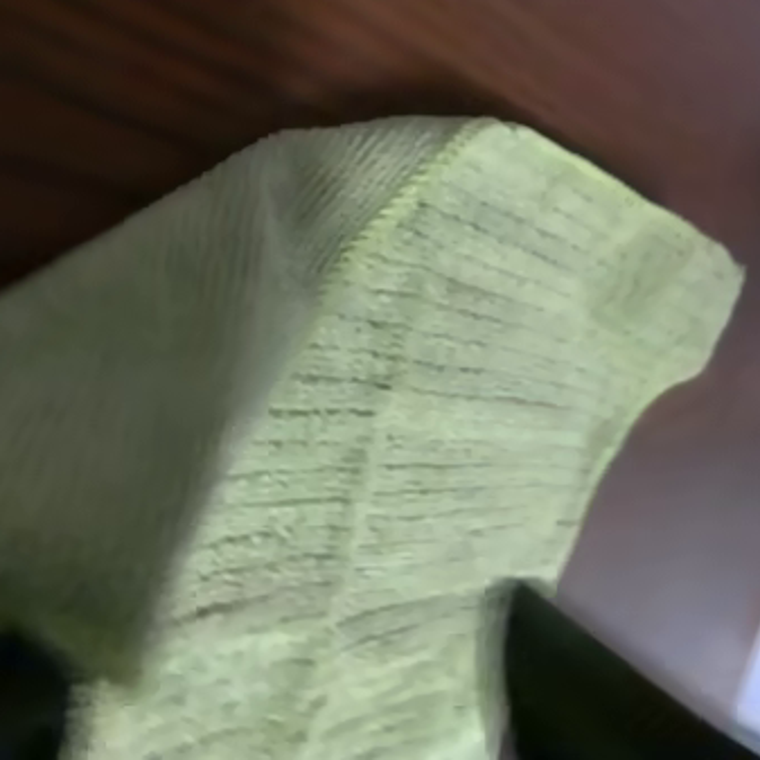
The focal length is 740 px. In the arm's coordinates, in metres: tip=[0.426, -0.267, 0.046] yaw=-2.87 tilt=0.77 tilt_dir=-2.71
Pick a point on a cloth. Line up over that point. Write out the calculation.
Cloth: at (404, 400)
Spot straight below the gripper: (92, 489)
Error right in the image ≈ 0.094 m
Error up in the image ≈ -0.012 m, ignoring height (the point only appears above the landing spot because of the viewpoint)
Image right, in the arm's axes = (cos(yaw), sin(yaw)) = (cos(-2.87), sin(-2.87)) = (-0.963, -0.268)
Image up, in the arm's axes = (-sin(yaw), cos(yaw)) = (0.268, -0.963)
Move = error right × image right + error up × image up = 0.094 × (-0.963, -0.268) + (-0.012) × (0.268, -0.963) = (-0.094, -0.014) m
Goal = tip + move = (0.426, -0.267) + (-0.094, -0.014) = (0.332, -0.281) m
Length of the move = √((-0.094)² + (-0.014)²) = 0.095 m
Lined up to begin with (within 0.02 m)? 0.095 ≥ 0.02, so no
